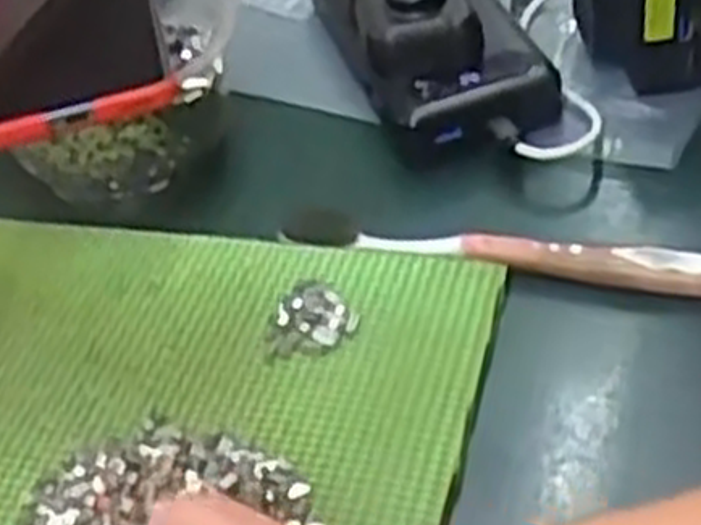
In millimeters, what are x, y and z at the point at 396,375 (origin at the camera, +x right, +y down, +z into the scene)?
(16, 38, 420)

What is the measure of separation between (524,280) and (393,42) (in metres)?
0.124

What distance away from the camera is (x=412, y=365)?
422 millimetres

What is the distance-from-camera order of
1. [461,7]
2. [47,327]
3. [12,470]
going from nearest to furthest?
[12,470] → [47,327] → [461,7]

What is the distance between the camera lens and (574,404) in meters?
0.411

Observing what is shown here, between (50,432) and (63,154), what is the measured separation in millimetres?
125

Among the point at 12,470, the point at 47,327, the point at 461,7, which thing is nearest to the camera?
the point at 12,470

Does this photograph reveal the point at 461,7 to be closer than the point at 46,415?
No

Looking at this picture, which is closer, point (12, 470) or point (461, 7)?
point (12, 470)

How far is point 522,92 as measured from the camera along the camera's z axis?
50.4 centimetres

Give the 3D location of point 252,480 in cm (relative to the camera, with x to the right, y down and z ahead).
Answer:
(-2.9, 6.6, 38.7)

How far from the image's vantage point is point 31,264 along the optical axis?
487 mm

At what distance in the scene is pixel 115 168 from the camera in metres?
0.505

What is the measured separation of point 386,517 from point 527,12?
0.303 metres

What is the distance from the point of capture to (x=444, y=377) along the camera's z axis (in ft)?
1.367

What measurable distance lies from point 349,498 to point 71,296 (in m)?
0.146

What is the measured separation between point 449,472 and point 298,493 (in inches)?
1.84

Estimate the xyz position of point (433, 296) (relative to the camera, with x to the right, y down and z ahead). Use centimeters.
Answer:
(3.0, 1.2, 44.7)

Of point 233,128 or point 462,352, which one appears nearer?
point 462,352

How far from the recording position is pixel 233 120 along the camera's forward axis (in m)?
0.559

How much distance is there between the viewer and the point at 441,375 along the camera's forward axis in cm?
41.7

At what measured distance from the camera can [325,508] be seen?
383mm

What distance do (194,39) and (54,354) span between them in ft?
0.531
